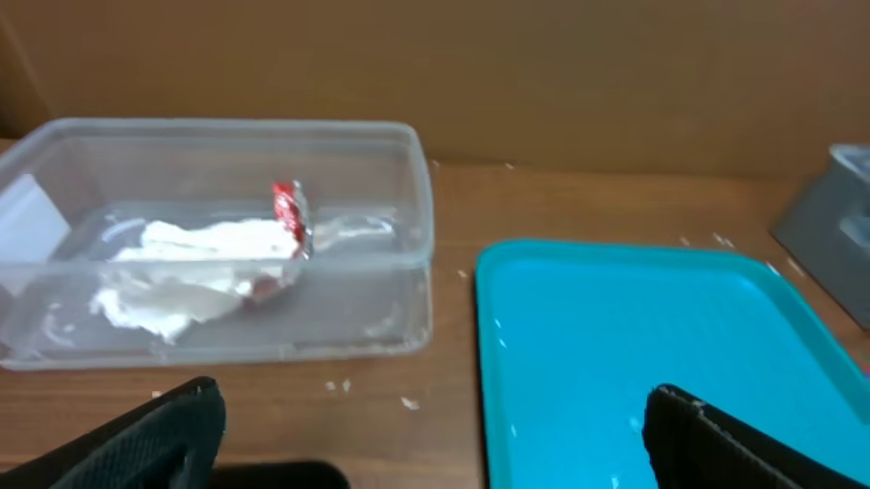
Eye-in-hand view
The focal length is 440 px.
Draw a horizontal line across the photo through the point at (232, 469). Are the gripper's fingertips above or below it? above
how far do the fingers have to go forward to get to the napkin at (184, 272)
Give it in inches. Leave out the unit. 6.8
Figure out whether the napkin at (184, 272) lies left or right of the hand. left
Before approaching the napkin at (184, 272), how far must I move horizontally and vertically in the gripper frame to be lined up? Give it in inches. left by 6.3; down by 2.6
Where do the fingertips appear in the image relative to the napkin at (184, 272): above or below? below
